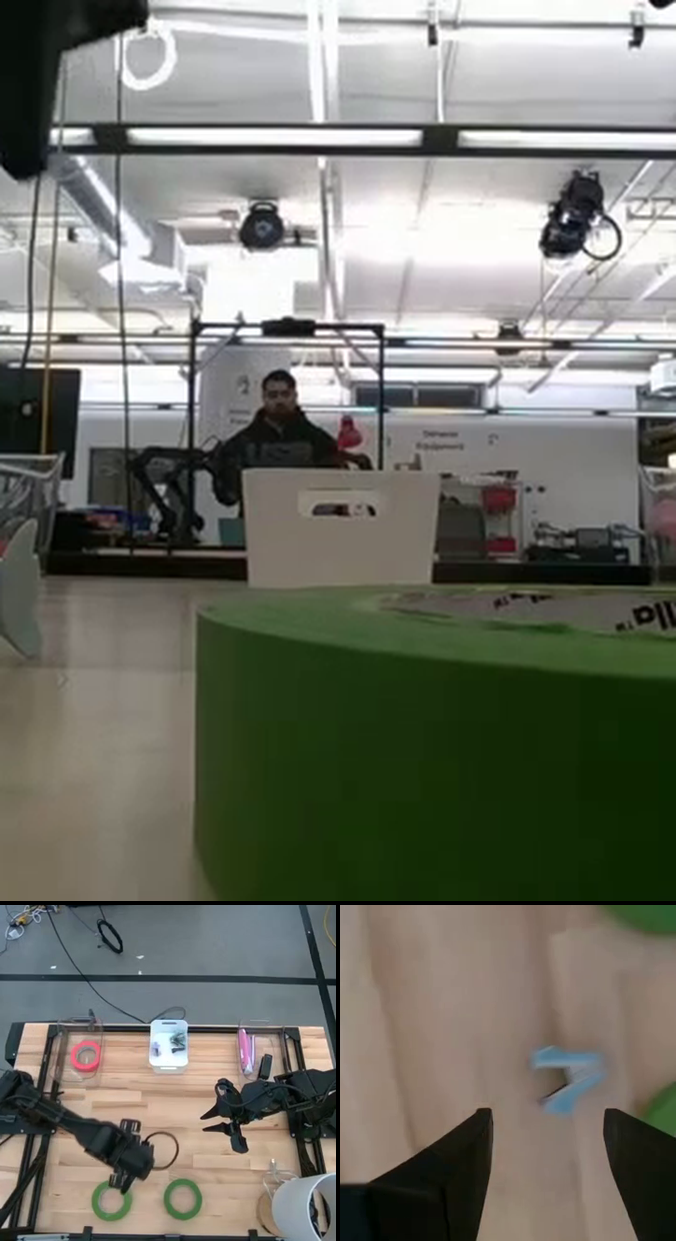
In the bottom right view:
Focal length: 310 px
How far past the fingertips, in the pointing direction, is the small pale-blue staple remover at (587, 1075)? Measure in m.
0.117
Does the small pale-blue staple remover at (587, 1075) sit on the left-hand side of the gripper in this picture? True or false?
false
